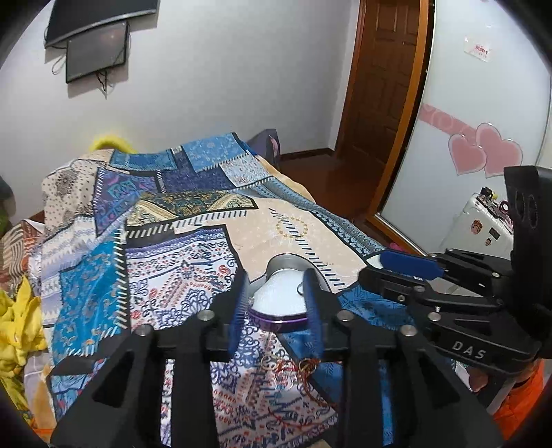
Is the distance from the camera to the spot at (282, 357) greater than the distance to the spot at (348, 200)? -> No.
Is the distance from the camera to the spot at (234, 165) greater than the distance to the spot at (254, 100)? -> No.
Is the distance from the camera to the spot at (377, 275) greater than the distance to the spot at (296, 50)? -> No.
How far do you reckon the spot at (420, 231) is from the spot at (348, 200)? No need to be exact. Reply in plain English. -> Just about 66 cm.
